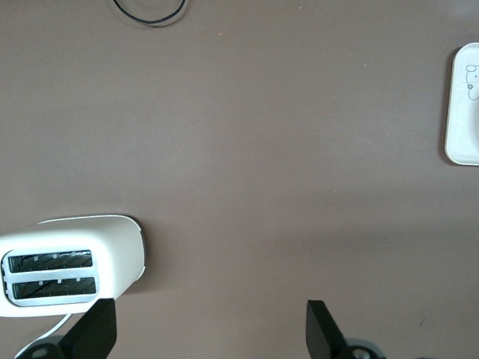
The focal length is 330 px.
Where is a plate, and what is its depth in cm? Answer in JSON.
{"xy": [471, 132], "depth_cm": 60.4}
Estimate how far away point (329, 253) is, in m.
0.623
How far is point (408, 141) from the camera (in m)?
0.608
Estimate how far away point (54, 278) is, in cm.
48.3
